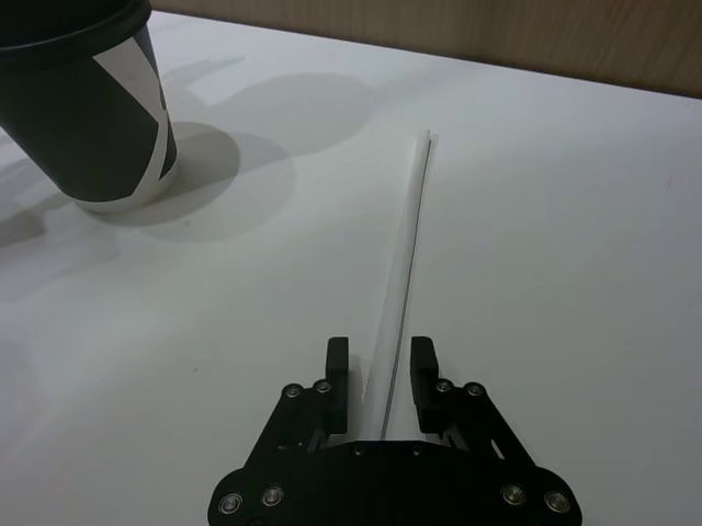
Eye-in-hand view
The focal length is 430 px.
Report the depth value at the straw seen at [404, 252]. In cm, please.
22.2
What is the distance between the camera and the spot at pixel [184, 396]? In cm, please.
17.7
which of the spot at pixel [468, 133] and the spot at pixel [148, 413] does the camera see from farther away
spot at pixel [468, 133]
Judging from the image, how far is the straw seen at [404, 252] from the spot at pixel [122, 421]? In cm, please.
14.6
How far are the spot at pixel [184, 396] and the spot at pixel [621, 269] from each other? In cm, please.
21.4
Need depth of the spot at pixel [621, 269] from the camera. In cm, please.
21.6
